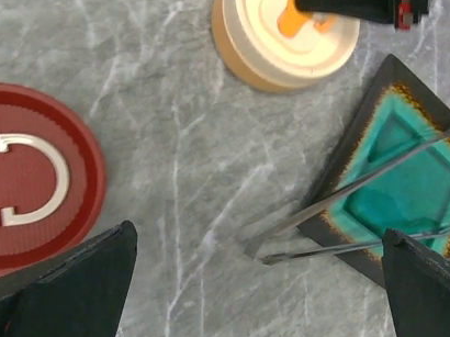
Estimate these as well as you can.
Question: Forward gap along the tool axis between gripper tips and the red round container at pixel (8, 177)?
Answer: About 82 millimetres

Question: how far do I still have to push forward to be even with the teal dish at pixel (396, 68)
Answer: About 293 millimetres

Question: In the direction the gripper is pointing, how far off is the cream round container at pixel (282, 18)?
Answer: About 230 millimetres

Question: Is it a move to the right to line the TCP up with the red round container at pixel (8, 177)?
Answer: No

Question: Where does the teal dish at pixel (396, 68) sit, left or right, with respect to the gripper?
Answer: Right

